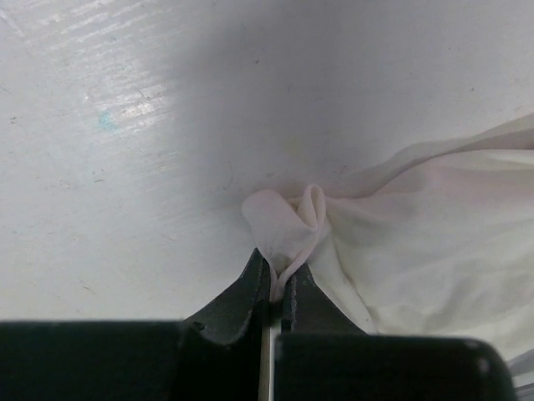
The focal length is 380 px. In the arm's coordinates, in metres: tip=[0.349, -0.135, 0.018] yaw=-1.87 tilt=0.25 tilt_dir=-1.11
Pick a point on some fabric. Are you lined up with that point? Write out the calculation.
Fabric: pixel (484, 245)
Going straight down, the gripper lands at: (281, 241)
Error right in the image ≈ 0.093 m
Error up in the image ≈ -0.013 m
Image right, in the arm's axes = (cos(yaw), sin(yaw)) = (cos(-1.87), sin(-1.87)) = (-0.295, -0.956)
Image up, in the arm's axes = (-sin(yaw), cos(yaw)) = (0.956, -0.295)
Move = error right * image right + error up * image up = 0.093 * (-0.295, -0.956) + (-0.013) * (0.956, -0.295) = (-0.040, -0.085) m
New position = tip + move = (0.349, -0.135) + (-0.040, -0.085) = (0.309, -0.220) m
Distance to move = sqrt((-0.040)^2 + (-0.085)^2) = 0.094 m
Lined up (within 0.02 m)? 0.094 >= 0.02, so no
